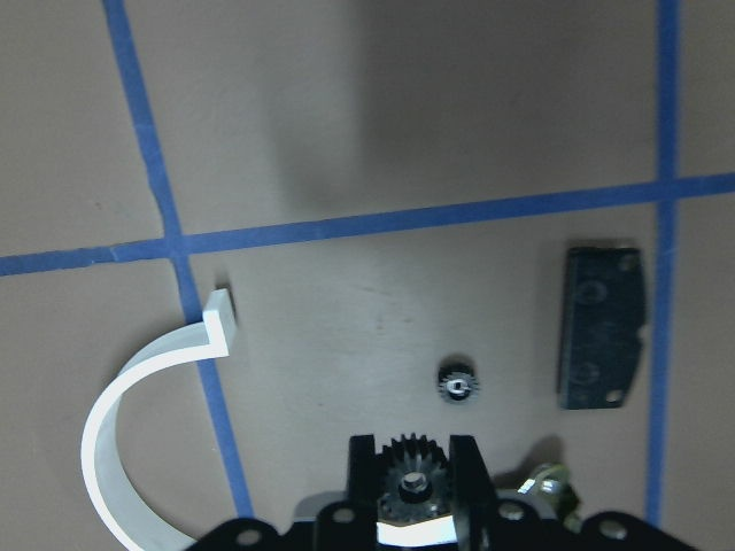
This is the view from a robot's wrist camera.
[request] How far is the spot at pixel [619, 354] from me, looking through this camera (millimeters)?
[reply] 275
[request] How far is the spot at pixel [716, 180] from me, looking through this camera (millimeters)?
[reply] 256
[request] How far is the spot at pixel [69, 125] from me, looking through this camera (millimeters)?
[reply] 246
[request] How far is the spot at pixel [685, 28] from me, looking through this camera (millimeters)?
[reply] 234
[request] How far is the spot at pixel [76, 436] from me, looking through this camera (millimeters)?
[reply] 300
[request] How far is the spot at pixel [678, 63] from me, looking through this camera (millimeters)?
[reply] 239
